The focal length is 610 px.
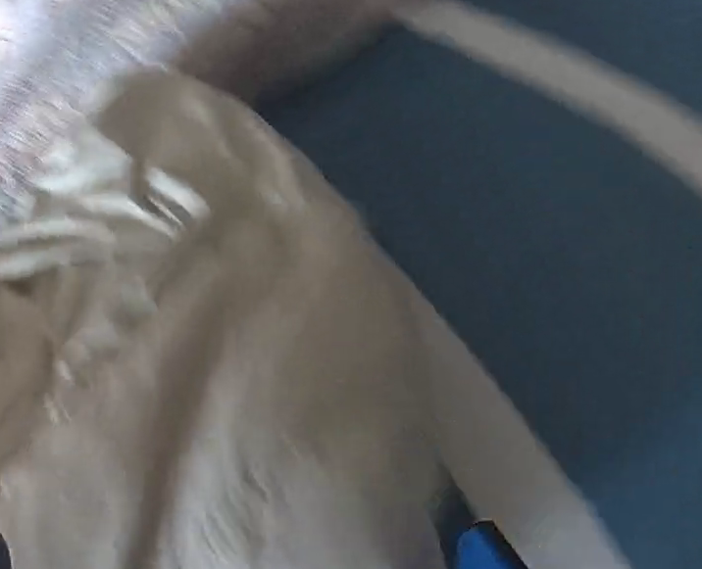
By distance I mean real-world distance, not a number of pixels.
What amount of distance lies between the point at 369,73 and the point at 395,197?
0.095 metres

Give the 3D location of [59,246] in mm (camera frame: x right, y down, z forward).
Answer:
(-108, -17, 208)

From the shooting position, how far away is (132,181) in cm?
20.3

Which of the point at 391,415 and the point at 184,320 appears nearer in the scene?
the point at 391,415

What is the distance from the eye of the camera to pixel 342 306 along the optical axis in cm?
15.5

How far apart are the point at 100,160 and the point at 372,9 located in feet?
0.619

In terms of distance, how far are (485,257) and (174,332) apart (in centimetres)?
11.3

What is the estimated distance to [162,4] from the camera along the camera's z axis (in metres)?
0.270

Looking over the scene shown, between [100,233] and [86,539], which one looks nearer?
[86,539]

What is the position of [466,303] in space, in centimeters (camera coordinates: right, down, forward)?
(4.0, 0.6, 20.8)

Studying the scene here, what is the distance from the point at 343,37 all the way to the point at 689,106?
194mm

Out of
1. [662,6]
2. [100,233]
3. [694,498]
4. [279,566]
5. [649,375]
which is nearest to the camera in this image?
[279,566]

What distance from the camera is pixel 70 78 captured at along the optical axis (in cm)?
27.6

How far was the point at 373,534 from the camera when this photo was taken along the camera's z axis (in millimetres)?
123

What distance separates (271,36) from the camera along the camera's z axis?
0.301m

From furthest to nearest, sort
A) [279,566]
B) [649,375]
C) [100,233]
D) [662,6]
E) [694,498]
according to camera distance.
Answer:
[662,6], [100,233], [649,375], [694,498], [279,566]

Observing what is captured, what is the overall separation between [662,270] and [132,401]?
0.549 ft

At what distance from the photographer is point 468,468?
0.175 m

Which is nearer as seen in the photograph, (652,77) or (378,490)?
(378,490)

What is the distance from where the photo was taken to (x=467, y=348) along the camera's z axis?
198 millimetres

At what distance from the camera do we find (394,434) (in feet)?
0.452

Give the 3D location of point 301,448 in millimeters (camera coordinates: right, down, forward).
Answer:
(-11, 37, 133)

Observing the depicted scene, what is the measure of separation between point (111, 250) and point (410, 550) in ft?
0.458
